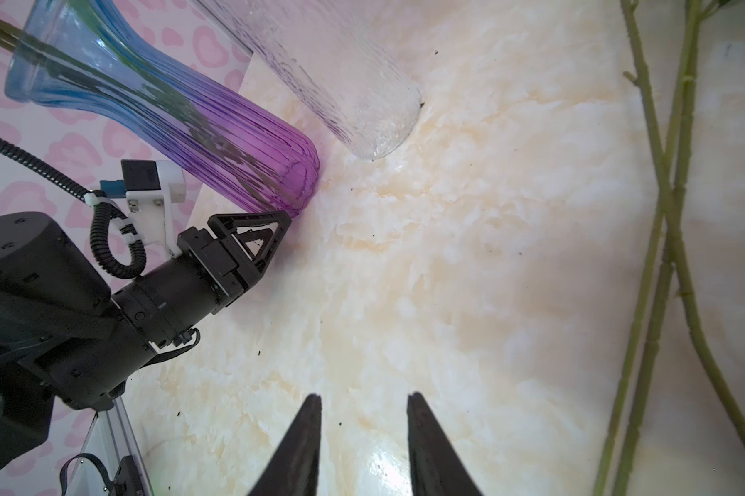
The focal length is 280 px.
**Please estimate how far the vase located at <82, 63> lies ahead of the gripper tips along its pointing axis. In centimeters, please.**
17.3 centimeters.

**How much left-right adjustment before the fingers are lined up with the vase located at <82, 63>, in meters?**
Left 0.195 meters.

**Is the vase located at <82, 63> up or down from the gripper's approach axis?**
Up.

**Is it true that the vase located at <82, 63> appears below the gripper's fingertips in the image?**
No.

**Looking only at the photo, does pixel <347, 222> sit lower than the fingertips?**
No.

